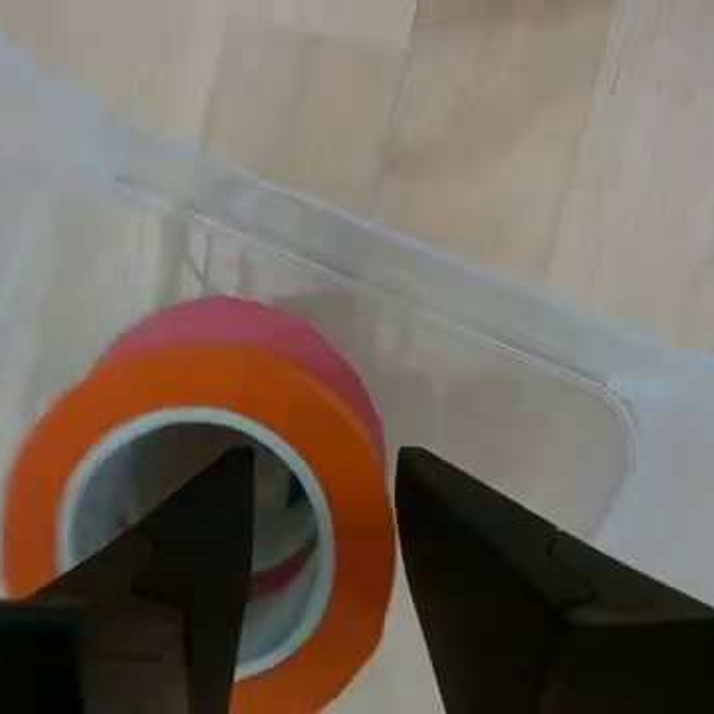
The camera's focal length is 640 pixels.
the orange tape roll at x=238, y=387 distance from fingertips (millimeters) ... 24
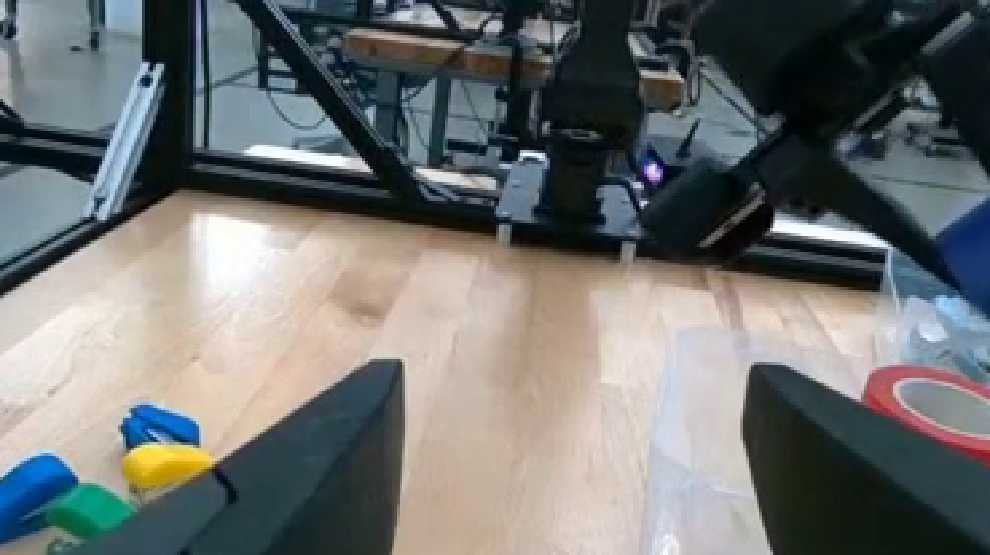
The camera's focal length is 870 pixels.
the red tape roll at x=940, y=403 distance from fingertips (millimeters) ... 278
